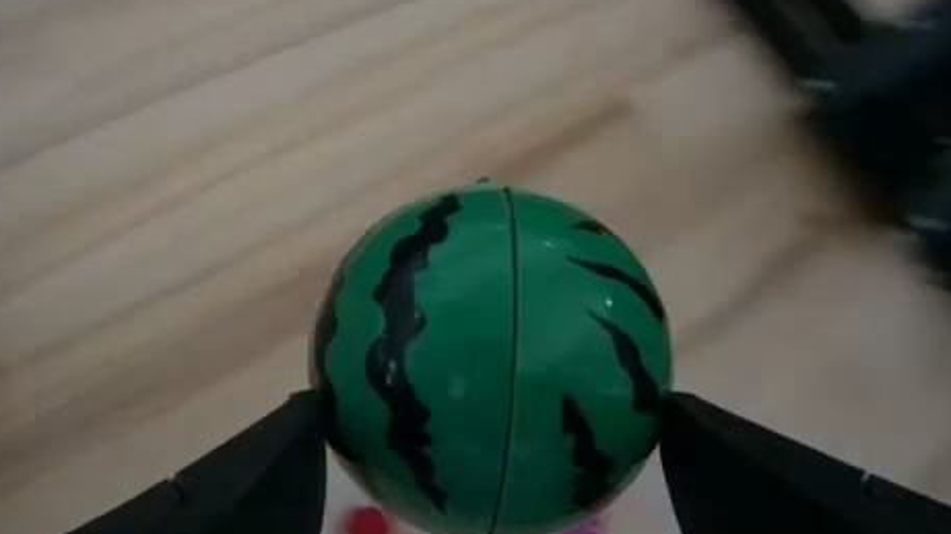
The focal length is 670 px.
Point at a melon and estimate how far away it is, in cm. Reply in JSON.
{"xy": [489, 363], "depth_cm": 8.9}
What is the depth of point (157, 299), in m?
0.314
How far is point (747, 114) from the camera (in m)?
0.436
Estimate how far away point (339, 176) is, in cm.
35.5
